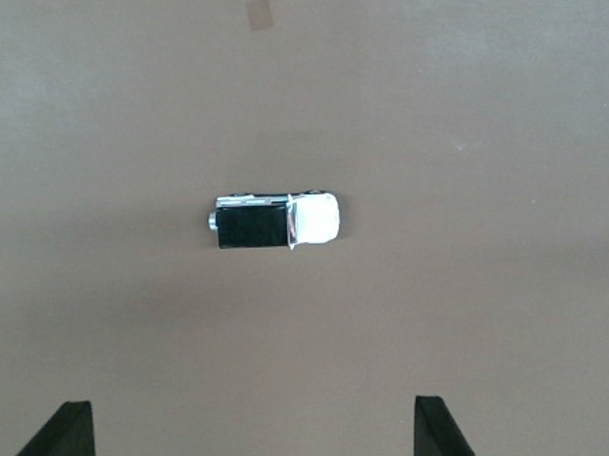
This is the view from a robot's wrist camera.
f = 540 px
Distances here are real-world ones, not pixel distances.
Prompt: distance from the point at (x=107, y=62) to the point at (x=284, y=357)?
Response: Approximately 0.376 m.

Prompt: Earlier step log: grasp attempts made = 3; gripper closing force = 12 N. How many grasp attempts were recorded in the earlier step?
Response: 3 grasp attempts.

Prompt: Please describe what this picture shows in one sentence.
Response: A small white toy vehicle with a black top rests on a plain brownish surface, viewed from above, with the dark tips of two gripper fingers visible at the bottom edge.

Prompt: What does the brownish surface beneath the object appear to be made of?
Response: It appears to be made of cardboard or a similar smooth, matte board.

